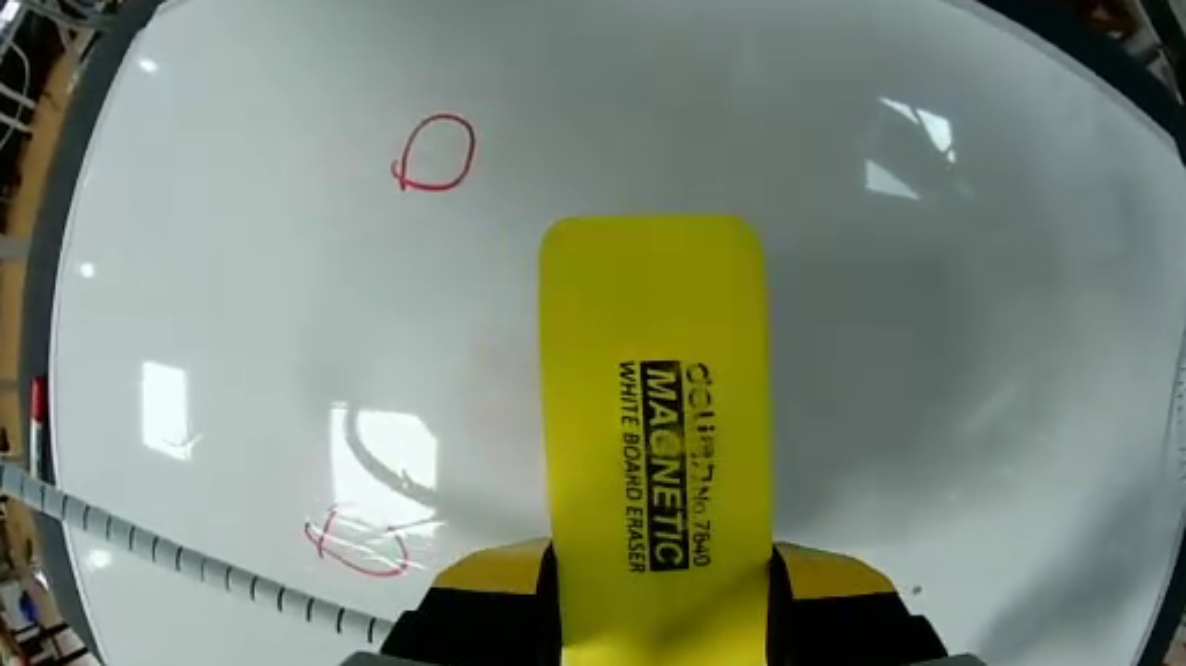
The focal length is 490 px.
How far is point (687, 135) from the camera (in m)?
0.170
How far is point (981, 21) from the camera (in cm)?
18.6
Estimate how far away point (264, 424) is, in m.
0.151
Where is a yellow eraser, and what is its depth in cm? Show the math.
Location: (655, 338)
Edge pixels: (547, 455), (769, 444)
Size in pixels = √((769 - 547)² + (455 - 444)²) = 222 px
True size ≈ 4.4 cm
Distance = focal length × true size / size in pixels = 490 × 4.4 / 222 = 9.7 cm
